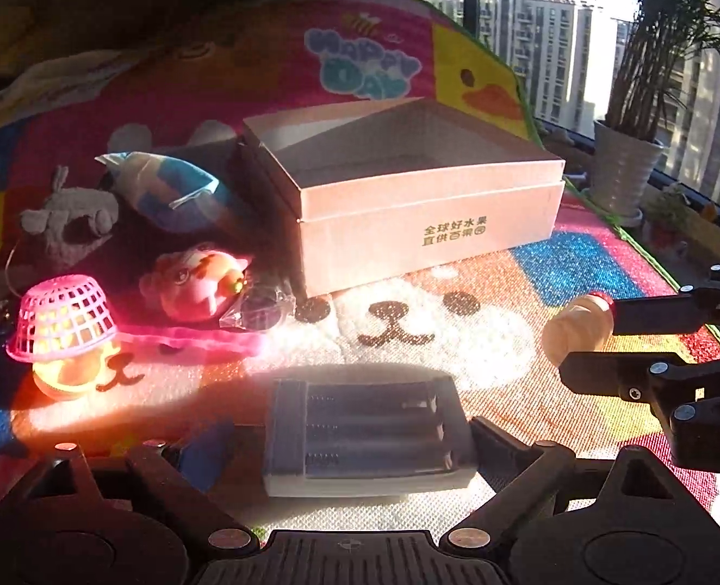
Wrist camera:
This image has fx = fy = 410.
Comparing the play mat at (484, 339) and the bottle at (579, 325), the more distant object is the play mat.
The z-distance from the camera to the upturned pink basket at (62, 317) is 16.9 cm.
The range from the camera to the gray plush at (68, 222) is 20.5 cm.
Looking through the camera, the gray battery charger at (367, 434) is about 12.9 cm away.
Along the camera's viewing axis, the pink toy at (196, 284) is 19.1 cm out.
